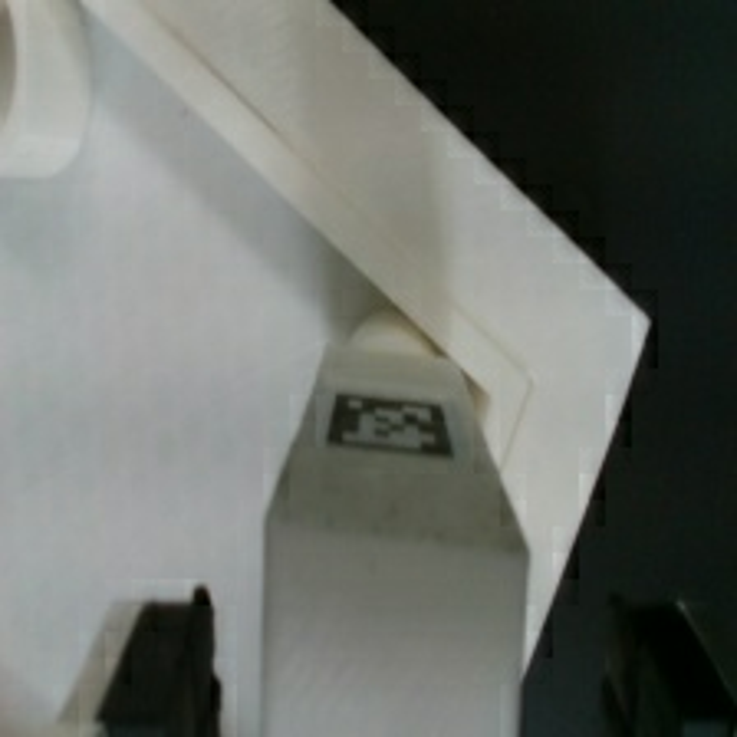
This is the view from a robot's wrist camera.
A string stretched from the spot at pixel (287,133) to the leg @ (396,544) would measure eight centimetres.
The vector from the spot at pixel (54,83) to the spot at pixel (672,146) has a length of sixteen centimetres.
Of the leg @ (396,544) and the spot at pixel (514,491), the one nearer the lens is the leg @ (396,544).
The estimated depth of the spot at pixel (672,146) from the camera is fourteen centimetres.
